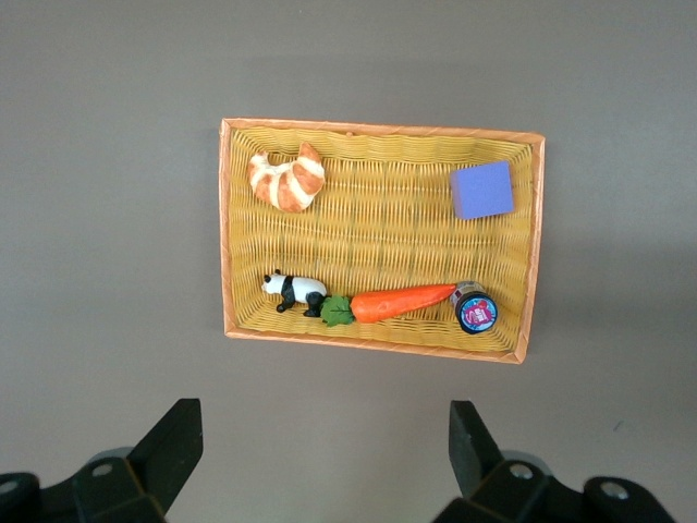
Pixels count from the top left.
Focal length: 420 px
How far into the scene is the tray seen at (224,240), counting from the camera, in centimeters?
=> 55.0 cm
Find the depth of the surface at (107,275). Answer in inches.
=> 24.9 in
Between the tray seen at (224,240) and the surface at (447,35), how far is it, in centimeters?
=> 39.2 cm
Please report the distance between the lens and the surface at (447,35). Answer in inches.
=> 21.3 in
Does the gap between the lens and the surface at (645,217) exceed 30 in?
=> no
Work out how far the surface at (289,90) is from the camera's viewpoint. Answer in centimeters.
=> 57.0 cm
